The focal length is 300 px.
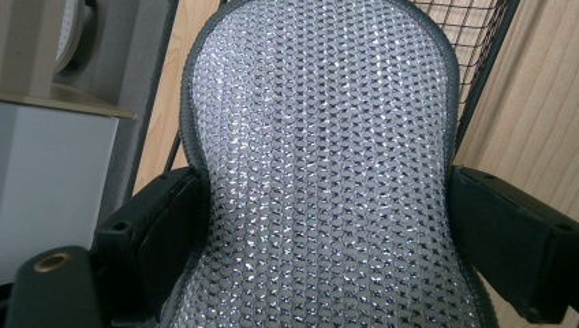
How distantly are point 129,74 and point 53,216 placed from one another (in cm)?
68.6

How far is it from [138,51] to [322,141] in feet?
4.979

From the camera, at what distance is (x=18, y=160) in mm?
1042

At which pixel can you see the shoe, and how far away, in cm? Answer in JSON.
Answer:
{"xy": [321, 178], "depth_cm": 8.3}

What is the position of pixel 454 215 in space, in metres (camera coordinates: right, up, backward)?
(0.047, -0.015, -0.085)

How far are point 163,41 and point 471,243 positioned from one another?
1.461 metres

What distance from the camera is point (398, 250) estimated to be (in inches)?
3.13

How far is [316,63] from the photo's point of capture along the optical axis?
0.091 meters

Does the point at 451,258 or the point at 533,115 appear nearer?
the point at 451,258

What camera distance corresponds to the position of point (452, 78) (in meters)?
0.092

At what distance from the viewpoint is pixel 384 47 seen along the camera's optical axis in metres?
0.093

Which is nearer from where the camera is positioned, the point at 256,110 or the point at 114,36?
the point at 256,110

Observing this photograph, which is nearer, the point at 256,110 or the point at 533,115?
the point at 256,110

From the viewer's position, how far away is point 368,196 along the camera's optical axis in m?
0.082

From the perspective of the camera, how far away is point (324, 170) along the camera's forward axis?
0.084 m

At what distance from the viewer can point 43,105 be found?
1.052m

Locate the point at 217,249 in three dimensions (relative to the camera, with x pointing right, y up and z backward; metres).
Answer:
(-0.020, -0.023, -0.081)

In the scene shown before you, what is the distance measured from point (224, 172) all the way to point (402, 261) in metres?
0.054
